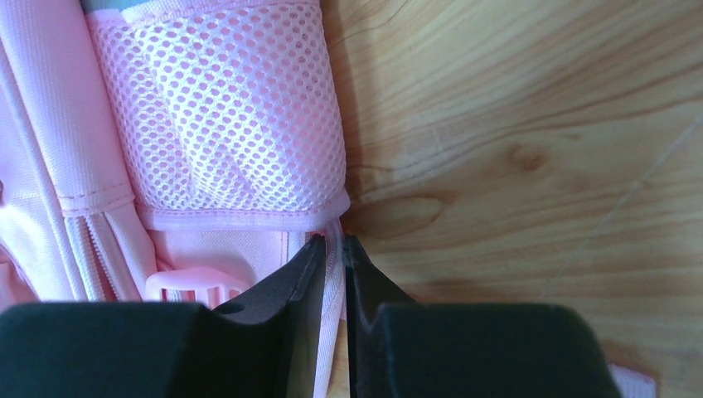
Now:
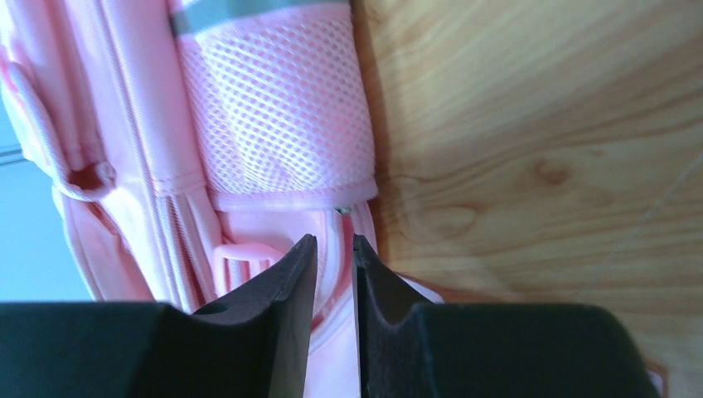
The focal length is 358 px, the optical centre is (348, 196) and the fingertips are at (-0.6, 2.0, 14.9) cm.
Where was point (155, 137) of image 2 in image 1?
[60, 142]
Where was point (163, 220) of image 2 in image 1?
[75, 246]
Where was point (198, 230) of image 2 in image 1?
[124, 256]
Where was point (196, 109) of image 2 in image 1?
[120, 105]
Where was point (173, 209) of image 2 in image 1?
[88, 232]
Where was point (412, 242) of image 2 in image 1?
[372, 237]
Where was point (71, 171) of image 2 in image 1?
out of view
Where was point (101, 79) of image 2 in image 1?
out of view
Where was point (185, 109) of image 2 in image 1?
[102, 102]
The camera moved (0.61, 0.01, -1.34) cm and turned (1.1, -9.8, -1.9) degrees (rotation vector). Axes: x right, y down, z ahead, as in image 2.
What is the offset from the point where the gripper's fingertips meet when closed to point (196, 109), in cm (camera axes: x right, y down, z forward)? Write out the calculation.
In image 1: (120, 105)
Lens distortion: small
With the camera's turn undone = (120, 105) rotated by (-1.1, 9.8, 1.9) degrees = (202, 114)
Shift in x = 202 − 196 = 6 px, too small to triangulate
Estimated depth ≈ 16.2 cm
Right of the camera = (x − centre x) × depth / focal length = (196 − 348) × 16.2 / 358 = -6.9 cm
Down from the camera = (y − centre y) × depth / focal length = (109 − 196) × 16.2 / 358 = -3.9 cm
From the fingertips = (right, down, depth) − fingertips = (-6.9, -3.9, 16.2) − (-0.6, 2.0, 14.9) = (-6.3, -5.9, 1.3) cm
Between the fingers? no
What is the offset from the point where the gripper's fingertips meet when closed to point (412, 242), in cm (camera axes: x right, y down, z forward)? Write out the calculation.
In image 1: (372, 237)
Lens distortion: small
With the camera's turn undone = (372, 237) rotated by (-1.1, 9.8, 1.9) degrees = (433, 247)
Shift in x = 433 − 412 = 21 px
Pixels from centre = 433 − 348 = 85 px
Depth = (focal length × move right − pixels from centre × move ahead) / shift = (358 × 0.61 − 85 × (-1.34)) / 21 = (218.38 − (-113.9)) / 21 = 332.28 / 21 = 15.8 cm
Right of the camera = (x − centre x) × depth / focal length = (412 − 348) × 15.8 / 358 = 2.8 cm
Down from the camera = (y − centre y) × depth / focal length = (242 − 196) × 15.8 / 358 = 2.0 cm
From the fingertips = (right, down, depth) − fingertips = (2.8, 2.0, 15.8) − (-0.6, 2.0, 14.9) = (3.4, 0.0, 0.9) cm
Between the fingers? maybe
